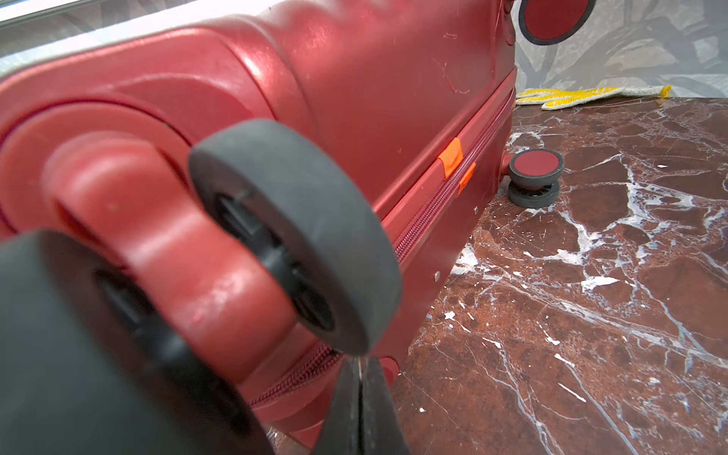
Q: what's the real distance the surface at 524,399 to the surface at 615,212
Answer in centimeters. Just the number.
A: 22.7
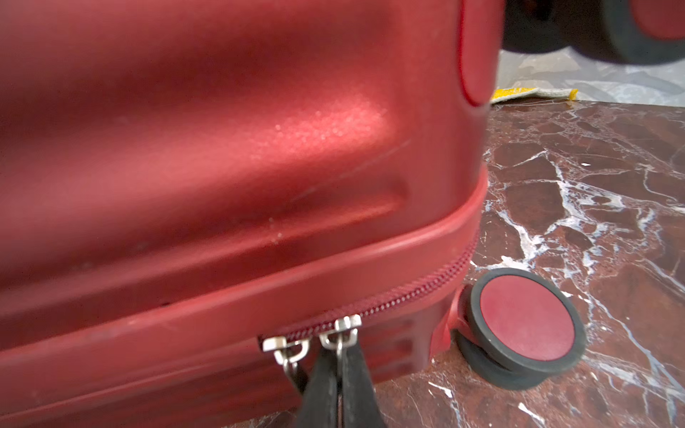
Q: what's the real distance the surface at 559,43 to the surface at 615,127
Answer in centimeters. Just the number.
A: 41.6
